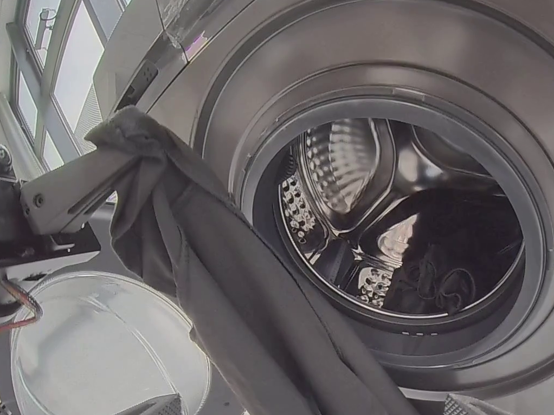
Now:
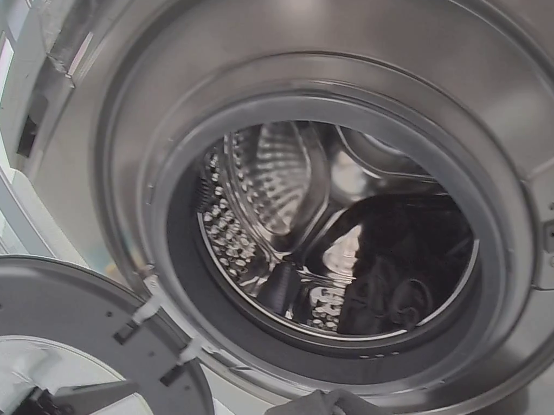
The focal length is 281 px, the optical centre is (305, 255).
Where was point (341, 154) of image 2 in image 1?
[407, 147]
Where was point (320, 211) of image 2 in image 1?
[382, 196]
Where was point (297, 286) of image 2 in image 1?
[350, 263]
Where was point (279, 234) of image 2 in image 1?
[339, 212]
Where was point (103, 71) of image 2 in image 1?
[219, 52]
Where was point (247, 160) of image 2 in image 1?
[317, 141]
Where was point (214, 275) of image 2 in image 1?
[284, 241]
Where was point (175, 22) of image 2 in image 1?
[293, 21]
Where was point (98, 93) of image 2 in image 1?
[211, 70]
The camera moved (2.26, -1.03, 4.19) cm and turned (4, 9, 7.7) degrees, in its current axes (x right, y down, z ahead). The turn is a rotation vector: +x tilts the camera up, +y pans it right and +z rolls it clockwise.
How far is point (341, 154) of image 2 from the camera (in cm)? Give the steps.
In image 1: (407, 147)
Lens distortion: too large to triangulate
Depth by eye ≈ 43.4 cm
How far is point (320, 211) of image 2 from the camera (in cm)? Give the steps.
In image 1: (382, 196)
Lens distortion: small
Without the rotation = (382, 196) rotated by (-4, -9, -7.7) degrees = (329, 211)
Shift in x = 329 - 320 = 9 px, too small to triangulate
Depth by eye ≈ 51.5 cm
